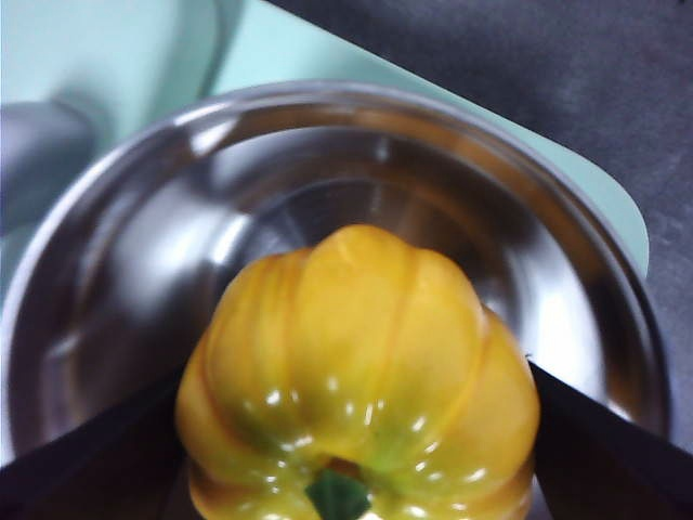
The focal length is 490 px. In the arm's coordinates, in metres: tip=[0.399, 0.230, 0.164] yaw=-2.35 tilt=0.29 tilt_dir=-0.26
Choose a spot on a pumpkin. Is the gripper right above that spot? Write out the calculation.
Pumpkin: pixel (357, 374)
Going straight down, the gripper lands at: (359, 375)
Offset right in the image ≈ 0.004 m
Offset up in the image ≈ 0.017 m
Image right, in the arm's axes = (cos(yaw), sin(yaw)) = (cos(-2.35), sin(-2.35)) = (-0.703, -0.711)
Image up, in the arm's axes = (-sin(yaw), cos(yaw)) = (0.711, -0.703)
Move = offset right × image right + offset up × image up = 0.004 × (-0.703, -0.711) + 0.017 × (0.711, -0.703) = (0.009, -0.015) m
Goal = tip + move = (0.399, 0.230) + (0.009, -0.015) = (0.408, 0.215) m
Distance to move = √(0.009² + (-0.015)²) = 0.017 m
Lined up (within 0.02 m)? 0.017 < 0.02, so yes
